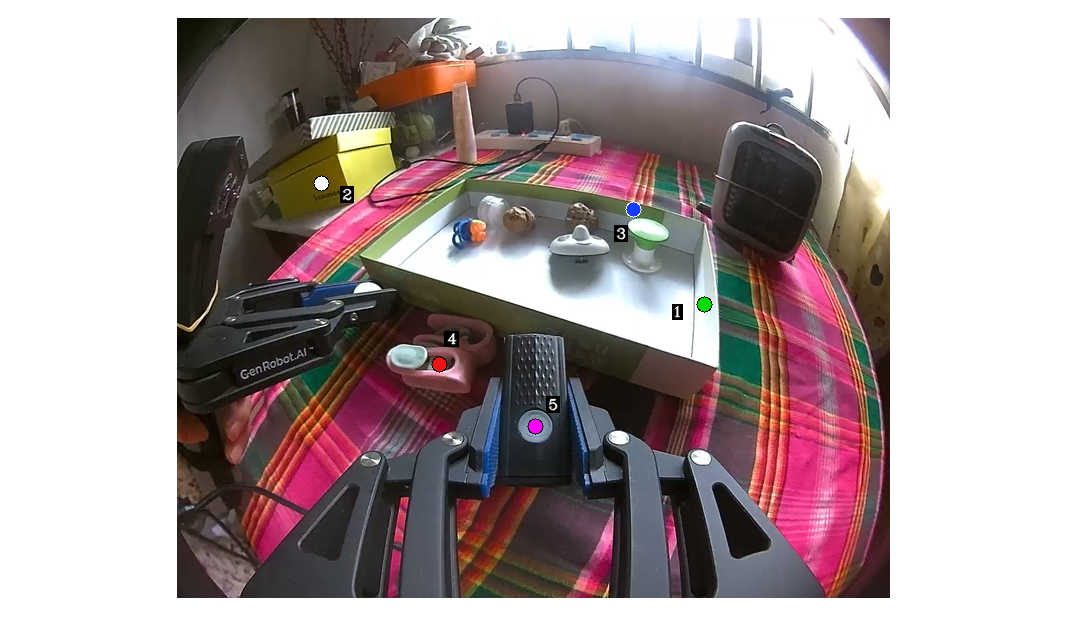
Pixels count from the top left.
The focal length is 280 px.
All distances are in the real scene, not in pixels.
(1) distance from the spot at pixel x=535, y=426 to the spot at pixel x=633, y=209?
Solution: 0.193 m
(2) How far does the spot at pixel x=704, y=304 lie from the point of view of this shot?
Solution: 0.149 m
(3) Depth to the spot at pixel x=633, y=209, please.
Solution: 0.209 m
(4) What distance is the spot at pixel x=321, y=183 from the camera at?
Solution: 0.330 m
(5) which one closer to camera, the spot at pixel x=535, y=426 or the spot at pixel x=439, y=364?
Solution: The spot at pixel x=535, y=426
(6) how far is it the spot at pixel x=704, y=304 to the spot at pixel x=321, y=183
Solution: 0.556 m
